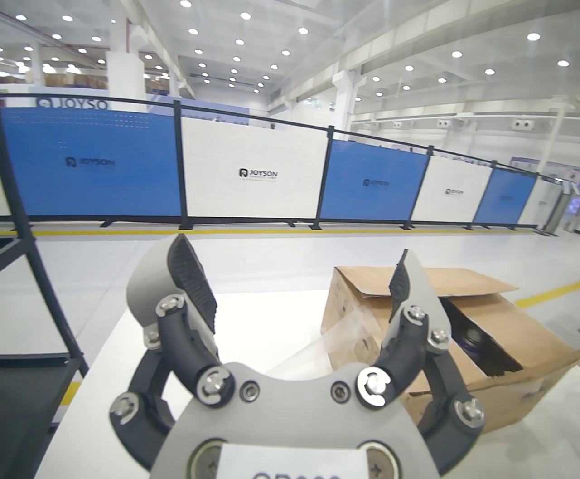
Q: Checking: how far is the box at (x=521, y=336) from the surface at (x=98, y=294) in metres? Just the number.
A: 1.85
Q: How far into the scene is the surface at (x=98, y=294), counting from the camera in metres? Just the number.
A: 1.27
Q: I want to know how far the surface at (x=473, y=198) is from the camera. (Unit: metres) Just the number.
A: 3.29
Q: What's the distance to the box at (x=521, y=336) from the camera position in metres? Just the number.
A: 0.29
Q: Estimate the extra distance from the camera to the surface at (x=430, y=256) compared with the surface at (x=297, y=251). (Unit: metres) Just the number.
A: 0.32
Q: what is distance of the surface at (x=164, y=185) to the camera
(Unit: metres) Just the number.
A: 2.02
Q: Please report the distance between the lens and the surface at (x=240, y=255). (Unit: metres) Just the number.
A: 1.91
